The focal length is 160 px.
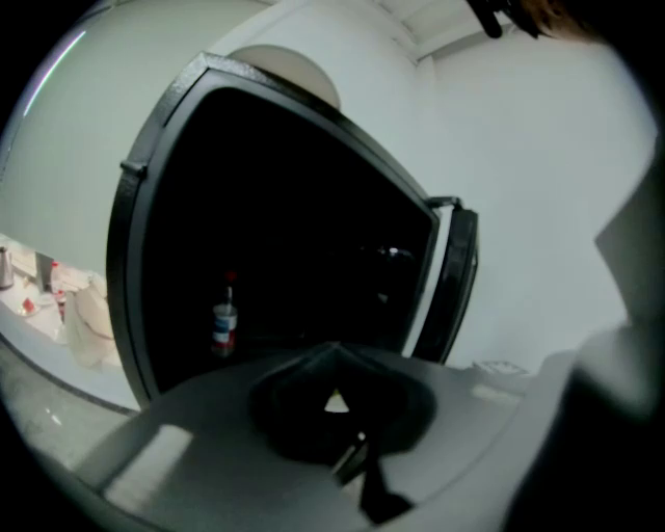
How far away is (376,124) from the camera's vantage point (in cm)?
53.1

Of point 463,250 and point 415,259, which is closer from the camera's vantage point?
point 463,250

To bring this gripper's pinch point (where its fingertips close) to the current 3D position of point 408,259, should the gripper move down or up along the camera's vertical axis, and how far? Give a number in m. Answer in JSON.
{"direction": "up", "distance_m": 0.066}

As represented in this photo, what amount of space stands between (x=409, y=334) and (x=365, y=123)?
75.0cm

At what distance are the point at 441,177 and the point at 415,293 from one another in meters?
0.66

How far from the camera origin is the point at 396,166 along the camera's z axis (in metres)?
0.16

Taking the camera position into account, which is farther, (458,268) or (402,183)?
(458,268)

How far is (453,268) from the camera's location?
8.16 inches

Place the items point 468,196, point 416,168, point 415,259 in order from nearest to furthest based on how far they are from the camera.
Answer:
point 415,259
point 468,196
point 416,168

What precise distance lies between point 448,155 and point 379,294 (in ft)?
2.52

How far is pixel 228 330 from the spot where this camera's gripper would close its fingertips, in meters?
0.34

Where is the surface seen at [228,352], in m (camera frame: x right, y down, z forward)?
(-0.268, 0.217, 0.318)

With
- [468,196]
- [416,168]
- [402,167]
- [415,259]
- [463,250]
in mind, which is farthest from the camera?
[416,168]

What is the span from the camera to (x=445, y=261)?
0.22 m

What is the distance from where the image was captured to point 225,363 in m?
0.32

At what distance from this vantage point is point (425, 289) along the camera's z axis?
0.853 ft

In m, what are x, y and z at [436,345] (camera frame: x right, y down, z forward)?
(0.161, 0.125, 0.205)

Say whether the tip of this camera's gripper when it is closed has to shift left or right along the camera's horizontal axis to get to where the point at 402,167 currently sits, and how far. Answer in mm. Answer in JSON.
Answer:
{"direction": "right", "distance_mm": 76}

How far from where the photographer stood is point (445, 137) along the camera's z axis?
0.55 m

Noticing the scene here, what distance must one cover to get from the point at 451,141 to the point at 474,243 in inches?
29.07

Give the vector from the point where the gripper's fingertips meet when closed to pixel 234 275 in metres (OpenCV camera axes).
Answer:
(-0.234, -0.032, 0.206)

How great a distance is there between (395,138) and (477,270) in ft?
2.31

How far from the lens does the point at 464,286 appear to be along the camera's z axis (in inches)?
7.73

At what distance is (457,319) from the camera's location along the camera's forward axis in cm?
20.0

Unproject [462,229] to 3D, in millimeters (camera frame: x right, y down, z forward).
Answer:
(201, -59, 202)

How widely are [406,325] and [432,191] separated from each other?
0.65 m
